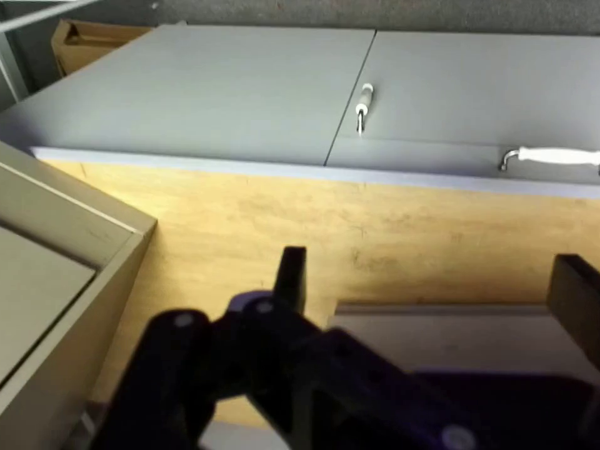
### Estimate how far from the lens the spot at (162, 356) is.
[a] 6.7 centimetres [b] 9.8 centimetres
[b]

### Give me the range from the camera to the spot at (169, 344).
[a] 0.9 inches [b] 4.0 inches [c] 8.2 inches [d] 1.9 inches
[b]

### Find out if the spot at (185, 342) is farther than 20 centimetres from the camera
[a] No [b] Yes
[a]

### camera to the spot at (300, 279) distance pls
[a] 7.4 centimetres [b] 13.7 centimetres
[b]

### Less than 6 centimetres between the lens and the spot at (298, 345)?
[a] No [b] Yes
[a]

